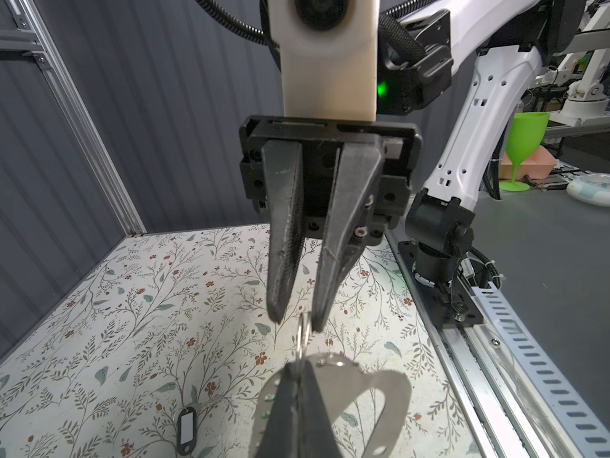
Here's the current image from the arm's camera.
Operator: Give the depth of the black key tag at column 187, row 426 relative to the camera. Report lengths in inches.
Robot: ~12.3 inches
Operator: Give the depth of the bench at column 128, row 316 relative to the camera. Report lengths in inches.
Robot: ~18.7 inches
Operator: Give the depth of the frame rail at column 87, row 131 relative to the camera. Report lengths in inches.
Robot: ~25.1 inches
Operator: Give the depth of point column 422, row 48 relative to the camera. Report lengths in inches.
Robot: ~8.0 inches
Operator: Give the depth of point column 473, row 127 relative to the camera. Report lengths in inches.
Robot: ~13.8 inches
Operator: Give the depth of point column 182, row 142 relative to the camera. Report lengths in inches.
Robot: ~26.2 inches
